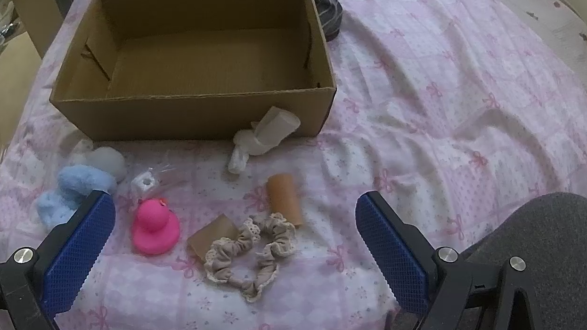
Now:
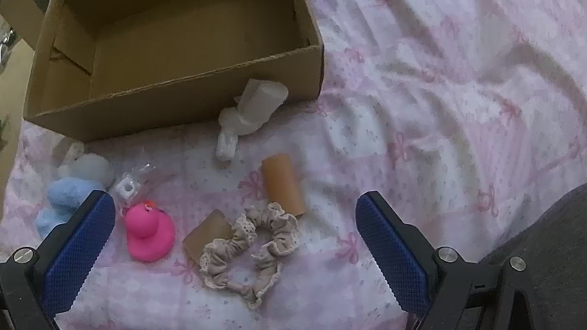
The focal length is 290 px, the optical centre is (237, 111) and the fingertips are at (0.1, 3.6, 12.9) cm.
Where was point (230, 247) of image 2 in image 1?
[236, 245]
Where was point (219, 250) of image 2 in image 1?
[226, 247]
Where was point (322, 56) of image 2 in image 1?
[332, 97]
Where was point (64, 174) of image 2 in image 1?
[78, 162]
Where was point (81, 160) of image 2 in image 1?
[98, 152]
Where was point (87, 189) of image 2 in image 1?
[102, 178]
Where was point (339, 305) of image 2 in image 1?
[328, 306]
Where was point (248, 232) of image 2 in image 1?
[253, 234]
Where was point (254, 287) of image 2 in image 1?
[255, 282]
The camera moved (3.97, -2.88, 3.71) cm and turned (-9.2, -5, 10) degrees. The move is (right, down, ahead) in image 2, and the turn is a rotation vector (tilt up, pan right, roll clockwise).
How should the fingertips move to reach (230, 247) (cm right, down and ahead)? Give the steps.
Same point in image 1: (236, 245)
Lens distortion: small
Without the rotation = (236, 245) rotated by (9.2, 5, -10) degrees = (279, 189)
Parallax in y = 189 - 247 = -58 px
Pixels from centre = 189 - 111 = 78 px
Depth = (focal length · move down - pixels from centre · move ahead) / parallax = (290 · (-2.88) - 78 · 3.71) / (-58) = (-835.2 - 289.38) / (-58) = -1124.58 / (-58) = 19.4 cm
Right of the camera ≈ -0.5 cm
Down from the camera ≈ 9.8 cm
From the fingertips = (right, down, depth) - fingertips = (-0.5, 9.8, 19.4) - (0.1, 3.6, 12.9) = (-0.6, 6.2, 6.5) cm
Is that point where the fingertips would close? no
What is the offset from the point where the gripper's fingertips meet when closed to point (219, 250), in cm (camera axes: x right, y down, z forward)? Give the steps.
Same point in image 1: (226, 247)
Lens distortion: noticeable, but triangulation still works here
Without the rotation = (226, 247) rotated by (9.2, 5, -10) degrees = (270, 192)
Parallax in y = 192 - 250 = -58 px
Pixels from centre = 192 - 111 = 81 px
Depth = (focal length · move down - pixels from centre · move ahead) / parallax = (290 · (-2.88) - 81 · 3.71) / (-58) = (-835.2 - 300.51) / (-58) = -1135.71 / (-58) = 19.6 cm
Right of the camera ≈ -1.3 cm
Down from the camera ≈ 10.2 cm
From the fingertips = (right, down, depth) - fingertips = (-1.3, 10.2, 19.6) - (0.1, 3.6, 12.9) = (-1.4, 6.6, 6.7) cm
Is that point where the fingertips would close? no
